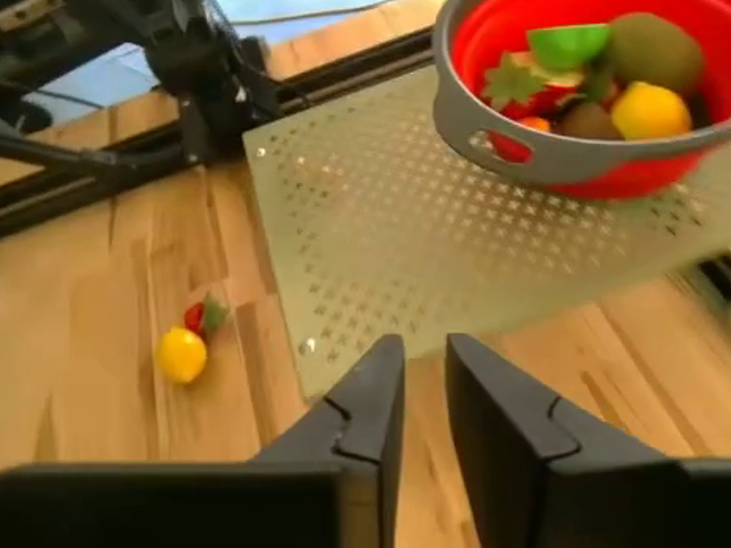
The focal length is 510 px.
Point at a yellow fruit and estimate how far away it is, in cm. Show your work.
Position in the image: (651, 116)
Edges: (611, 111), (687, 111)
Size in the image = 687 - 611 = 76 px
True size ~ 4.0 cm
Depth = focal length * true size / size in the image = 510 * 4.0 / 76 = 26.8 cm
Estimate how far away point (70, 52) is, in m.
0.341
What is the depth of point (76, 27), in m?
0.333
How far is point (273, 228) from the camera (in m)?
0.348
